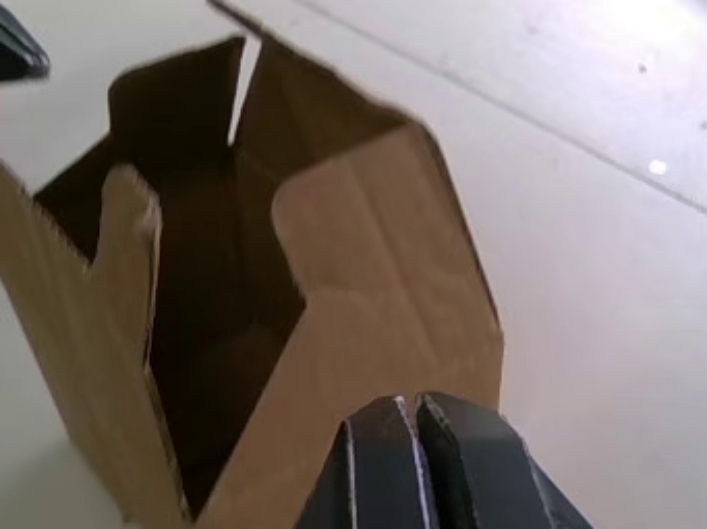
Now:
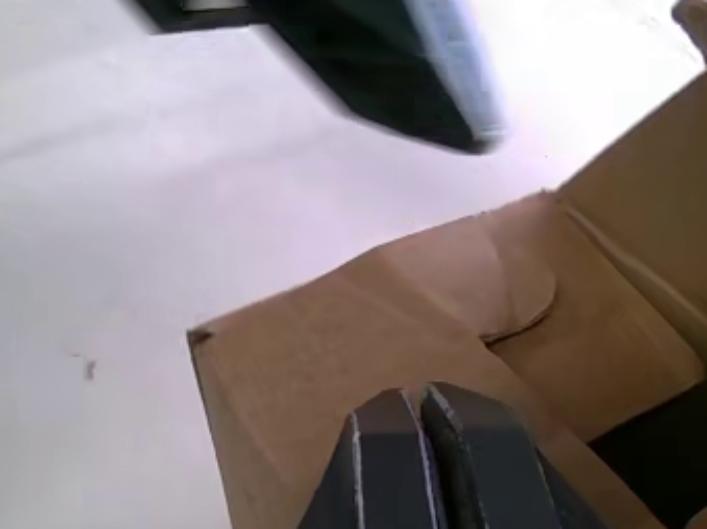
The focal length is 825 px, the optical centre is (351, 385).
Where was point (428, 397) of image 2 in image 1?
on the gripper
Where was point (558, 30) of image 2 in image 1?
hidden
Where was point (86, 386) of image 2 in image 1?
out of view
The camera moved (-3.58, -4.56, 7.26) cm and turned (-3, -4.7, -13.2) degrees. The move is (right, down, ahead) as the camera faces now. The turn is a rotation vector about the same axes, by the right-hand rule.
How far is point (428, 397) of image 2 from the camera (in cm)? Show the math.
In image 1: it moves with the camera, so can't triangulate
Depth by eye ≈ 10.2 cm
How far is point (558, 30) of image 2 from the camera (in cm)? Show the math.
In image 1: hidden, so can't triangulate
Depth by eye ≈ 30.5 cm
